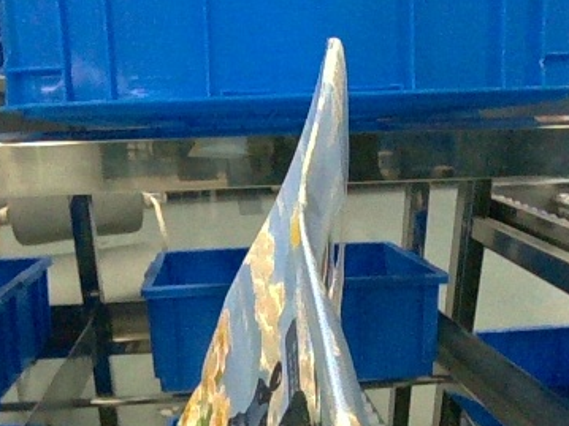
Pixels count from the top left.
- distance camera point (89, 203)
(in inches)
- It's 44.5 in away.
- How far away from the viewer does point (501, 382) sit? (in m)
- It's roughly 0.922 m from the lens.
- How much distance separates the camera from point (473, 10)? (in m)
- Approximately 0.447 m.
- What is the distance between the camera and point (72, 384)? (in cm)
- It's roughly 98.8 cm from the lens.
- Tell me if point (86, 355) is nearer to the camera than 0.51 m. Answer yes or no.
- no
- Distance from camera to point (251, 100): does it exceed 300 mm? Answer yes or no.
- yes
